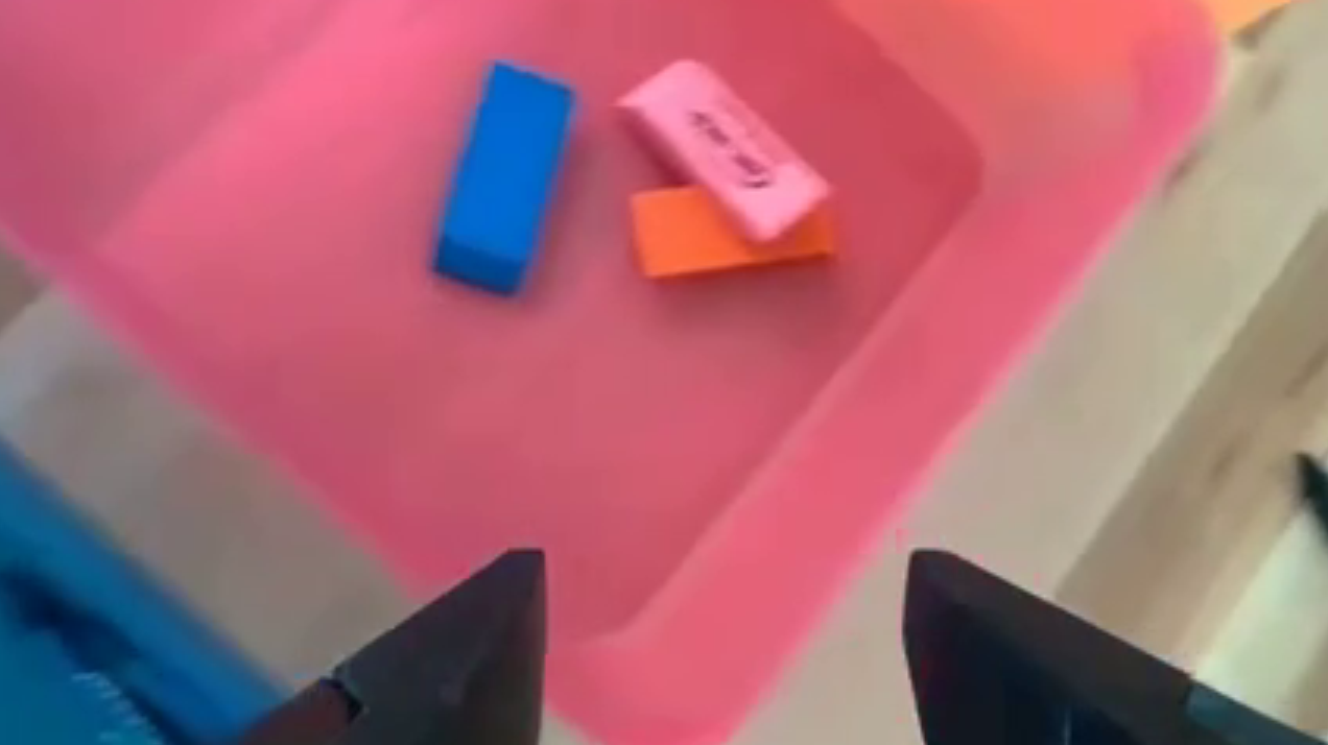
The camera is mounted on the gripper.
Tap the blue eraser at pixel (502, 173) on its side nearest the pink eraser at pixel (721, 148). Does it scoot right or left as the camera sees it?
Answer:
Left
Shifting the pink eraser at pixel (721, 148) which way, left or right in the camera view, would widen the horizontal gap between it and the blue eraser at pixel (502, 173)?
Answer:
Right
